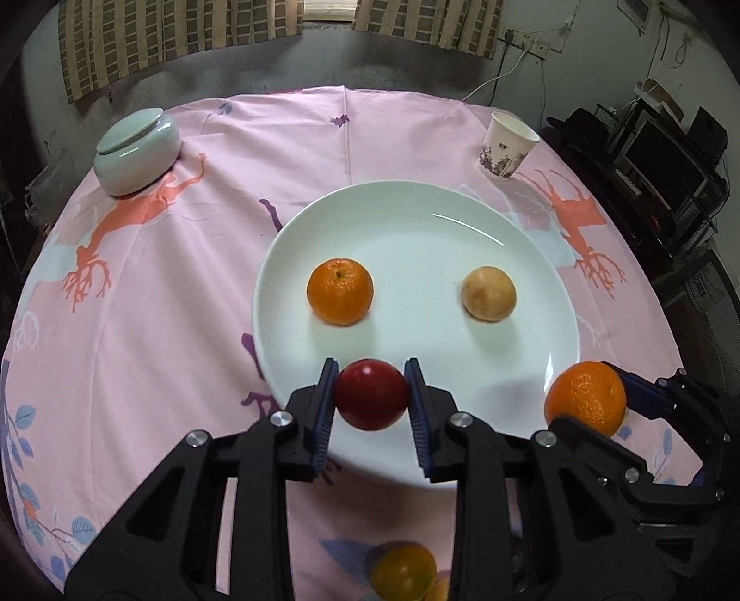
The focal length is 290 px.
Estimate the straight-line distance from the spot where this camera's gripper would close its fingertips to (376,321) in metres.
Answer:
0.08

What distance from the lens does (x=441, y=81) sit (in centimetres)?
81.1

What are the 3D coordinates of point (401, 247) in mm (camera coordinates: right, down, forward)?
(27, -41, 247)

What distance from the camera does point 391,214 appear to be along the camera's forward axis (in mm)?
254

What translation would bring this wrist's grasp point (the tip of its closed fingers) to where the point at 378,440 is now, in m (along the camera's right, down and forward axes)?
(0.006, 0.055, 0.028)

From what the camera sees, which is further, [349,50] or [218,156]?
[349,50]

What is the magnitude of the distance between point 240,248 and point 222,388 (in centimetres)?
12.4

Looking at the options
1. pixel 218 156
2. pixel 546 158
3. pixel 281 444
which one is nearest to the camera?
pixel 281 444

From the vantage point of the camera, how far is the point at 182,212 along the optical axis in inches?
9.59

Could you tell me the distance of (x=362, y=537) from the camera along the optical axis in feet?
0.42

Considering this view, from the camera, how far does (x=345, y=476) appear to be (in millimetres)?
149

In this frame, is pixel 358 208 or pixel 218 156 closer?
pixel 358 208

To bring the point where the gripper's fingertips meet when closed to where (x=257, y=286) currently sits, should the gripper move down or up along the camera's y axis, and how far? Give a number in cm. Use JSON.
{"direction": "up", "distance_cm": 3.9}

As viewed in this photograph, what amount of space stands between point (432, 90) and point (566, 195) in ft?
2.60

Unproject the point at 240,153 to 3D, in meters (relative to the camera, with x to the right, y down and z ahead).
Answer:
(-0.167, -0.180, 0.308)

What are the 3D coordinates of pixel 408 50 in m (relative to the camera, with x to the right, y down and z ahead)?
(0.130, -0.829, 0.701)

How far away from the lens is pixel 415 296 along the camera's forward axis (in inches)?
8.75

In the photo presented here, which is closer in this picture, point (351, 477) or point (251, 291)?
point (351, 477)

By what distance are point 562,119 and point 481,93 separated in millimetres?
486

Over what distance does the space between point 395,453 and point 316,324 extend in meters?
0.10

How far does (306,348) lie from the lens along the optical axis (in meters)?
0.18

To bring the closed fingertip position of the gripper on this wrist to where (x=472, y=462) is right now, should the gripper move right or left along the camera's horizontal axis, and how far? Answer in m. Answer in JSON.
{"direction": "right", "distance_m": 0.026}

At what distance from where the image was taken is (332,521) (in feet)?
0.44

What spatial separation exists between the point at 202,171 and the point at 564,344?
0.43m

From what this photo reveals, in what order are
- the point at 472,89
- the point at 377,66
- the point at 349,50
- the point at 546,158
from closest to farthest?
the point at 546,158 → the point at 349,50 → the point at 377,66 → the point at 472,89

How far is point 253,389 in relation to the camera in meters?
0.17

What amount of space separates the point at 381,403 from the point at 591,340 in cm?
25.0
